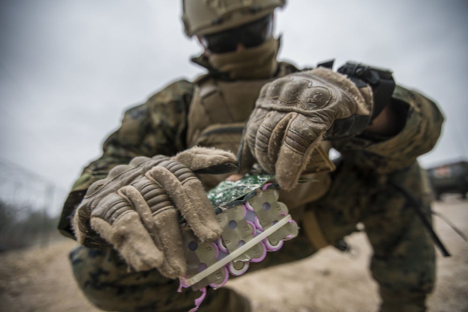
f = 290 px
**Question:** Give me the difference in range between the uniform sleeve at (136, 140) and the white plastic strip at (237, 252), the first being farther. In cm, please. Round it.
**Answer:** 28

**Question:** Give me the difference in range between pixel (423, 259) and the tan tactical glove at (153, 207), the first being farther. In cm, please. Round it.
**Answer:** 31

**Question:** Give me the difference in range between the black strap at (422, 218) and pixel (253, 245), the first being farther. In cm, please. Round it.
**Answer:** 28

